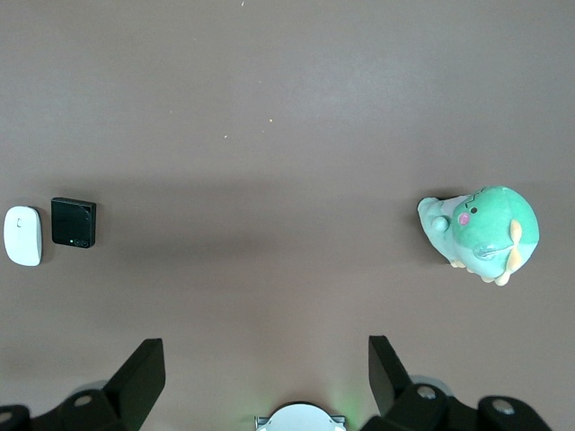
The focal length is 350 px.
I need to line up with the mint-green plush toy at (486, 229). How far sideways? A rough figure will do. Approximately 0.27 m to the right.
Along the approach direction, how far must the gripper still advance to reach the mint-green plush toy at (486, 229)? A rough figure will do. About 0.28 m.
